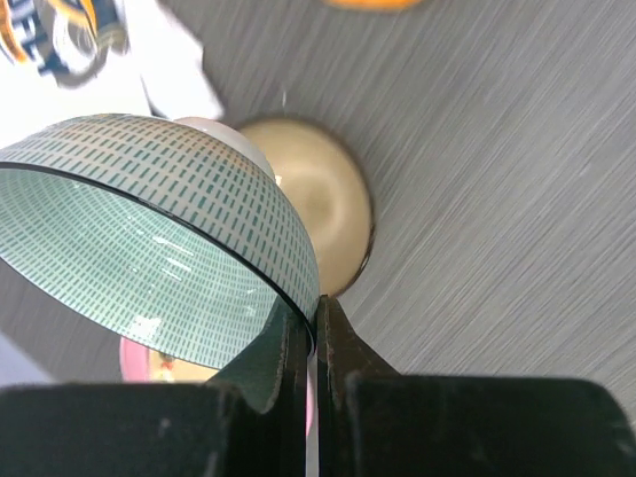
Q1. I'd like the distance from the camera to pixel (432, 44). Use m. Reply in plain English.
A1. From the viewpoint of this photo, pixel (432, 44) is 0.299 m away.

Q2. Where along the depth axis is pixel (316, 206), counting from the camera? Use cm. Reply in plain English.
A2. In this image, the depth of pixel (316, 206) is roughly 35.2 cm.

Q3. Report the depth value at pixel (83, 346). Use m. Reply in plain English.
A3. The distance between the lens and pixel (83, 346) is 0.490 m.

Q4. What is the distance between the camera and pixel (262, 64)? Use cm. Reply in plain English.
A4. From the viewpoint of this photo, pixel (262, 64) is 34.2 cm away.

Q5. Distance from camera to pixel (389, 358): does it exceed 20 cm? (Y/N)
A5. Y

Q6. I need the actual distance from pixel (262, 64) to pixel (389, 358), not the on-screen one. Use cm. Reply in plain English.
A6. The distance separating pixel (262, 64) and pixel (389, 358) is roughly 25.2 cm.

